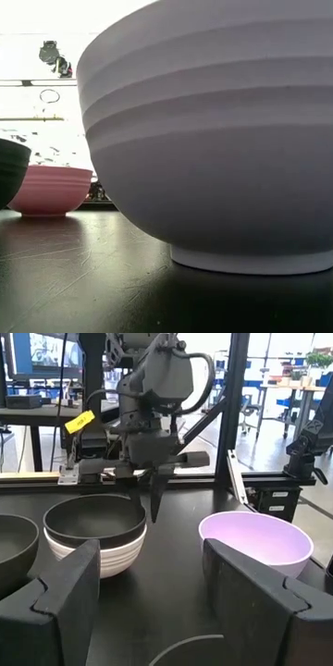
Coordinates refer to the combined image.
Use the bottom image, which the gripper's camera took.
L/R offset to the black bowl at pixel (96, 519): 6 cm to the left
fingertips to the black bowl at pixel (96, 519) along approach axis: 38 cm
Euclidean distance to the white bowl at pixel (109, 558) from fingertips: 29 cm
